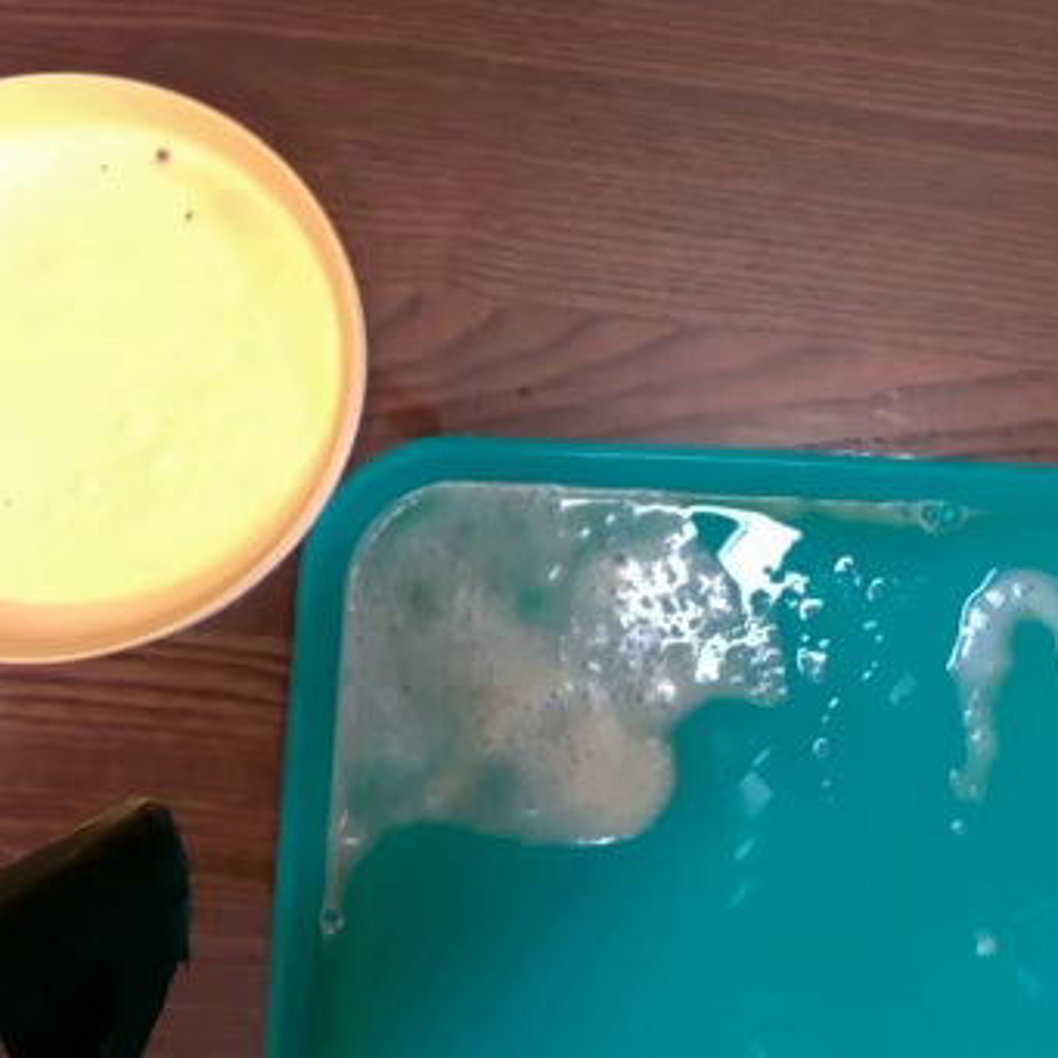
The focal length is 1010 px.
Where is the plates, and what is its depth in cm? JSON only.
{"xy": [44, 361], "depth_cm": 32.9}
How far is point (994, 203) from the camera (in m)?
0.380
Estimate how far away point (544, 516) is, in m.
0.345
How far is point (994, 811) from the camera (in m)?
0.354
